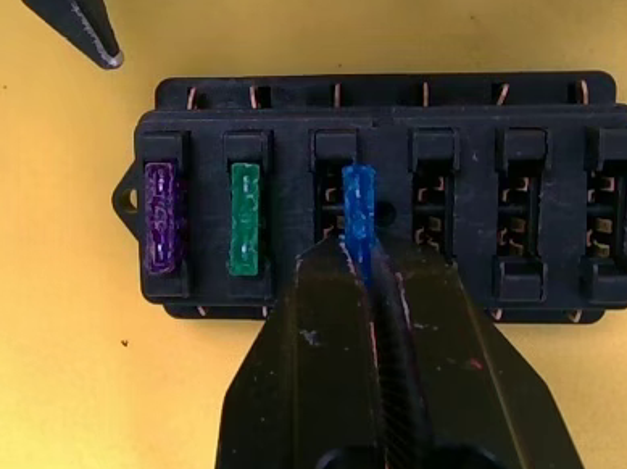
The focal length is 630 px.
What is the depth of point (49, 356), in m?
0.14
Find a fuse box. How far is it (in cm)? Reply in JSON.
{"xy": [384, 211], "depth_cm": 11.1}
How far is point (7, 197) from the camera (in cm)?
13.6
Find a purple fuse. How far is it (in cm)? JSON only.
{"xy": [161, 215], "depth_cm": 11.3}
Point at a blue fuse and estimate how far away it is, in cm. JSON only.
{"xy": [355, 199], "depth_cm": 10.8}
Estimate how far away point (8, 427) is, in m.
0.14
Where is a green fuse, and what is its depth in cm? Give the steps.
Position in the image: (247, 218)
Edges: (243, 276), (247, 164)
Span in the image = √((247 − 243)² + (276 − 164)²) = 112 px
Real span ≈ 2.0 cm
Distance from the camera = focal length × real span / span in the image = 630 × 2.0 / 112 = 11.2 cm
